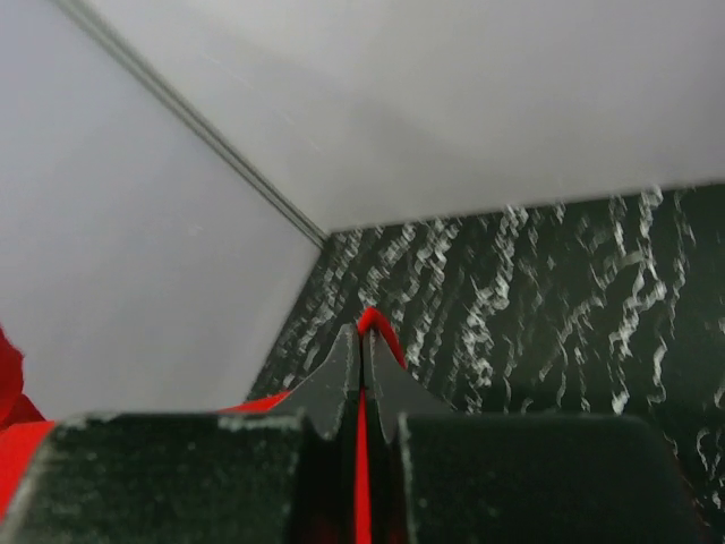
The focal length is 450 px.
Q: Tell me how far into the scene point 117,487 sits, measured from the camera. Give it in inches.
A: 1.2
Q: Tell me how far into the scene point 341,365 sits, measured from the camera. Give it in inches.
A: 4.3
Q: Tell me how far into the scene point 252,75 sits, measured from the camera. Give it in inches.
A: 30.3
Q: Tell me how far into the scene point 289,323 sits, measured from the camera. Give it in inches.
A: 40.6
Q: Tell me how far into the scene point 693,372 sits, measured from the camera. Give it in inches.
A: 19.8
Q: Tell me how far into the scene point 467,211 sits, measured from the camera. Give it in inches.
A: 34.7
